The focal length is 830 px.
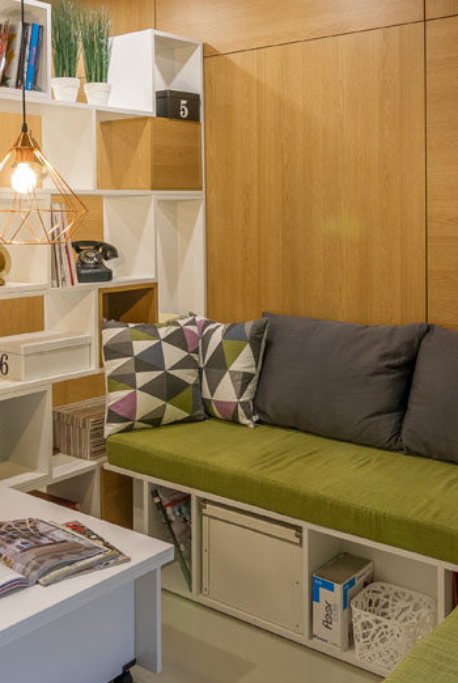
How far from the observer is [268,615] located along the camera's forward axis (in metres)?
3.14

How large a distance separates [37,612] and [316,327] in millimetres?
1684

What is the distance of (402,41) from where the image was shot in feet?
10.7

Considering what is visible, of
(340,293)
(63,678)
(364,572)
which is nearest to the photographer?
(63,678)

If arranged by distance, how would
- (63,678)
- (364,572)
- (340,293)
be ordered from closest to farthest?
1. (63,678)
2. (364,572)
3. (340,293)

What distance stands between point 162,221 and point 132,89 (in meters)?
0.66

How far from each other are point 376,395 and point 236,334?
65 cm

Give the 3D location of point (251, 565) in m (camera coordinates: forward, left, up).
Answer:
(3.15, -0.07, -0.77)

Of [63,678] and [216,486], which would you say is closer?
[63,678]

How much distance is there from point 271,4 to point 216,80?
0.46m

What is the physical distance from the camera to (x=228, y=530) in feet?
10.5

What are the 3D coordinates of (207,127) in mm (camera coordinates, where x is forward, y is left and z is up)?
(3972, 105, 1048)

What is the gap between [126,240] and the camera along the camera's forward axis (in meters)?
3.97

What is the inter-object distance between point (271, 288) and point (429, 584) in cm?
142

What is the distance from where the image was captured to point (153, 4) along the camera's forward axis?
408 centimetres

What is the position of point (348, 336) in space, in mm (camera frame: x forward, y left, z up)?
(3377, -469, 33)

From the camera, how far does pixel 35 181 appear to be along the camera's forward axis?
8.34ft

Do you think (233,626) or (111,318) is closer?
(233,626)

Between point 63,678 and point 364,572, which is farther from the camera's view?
point 364,572

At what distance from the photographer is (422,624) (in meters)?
2.84

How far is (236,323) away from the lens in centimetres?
376

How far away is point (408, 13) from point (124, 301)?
5.86 ft

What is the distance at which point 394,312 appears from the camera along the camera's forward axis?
11.4 ft
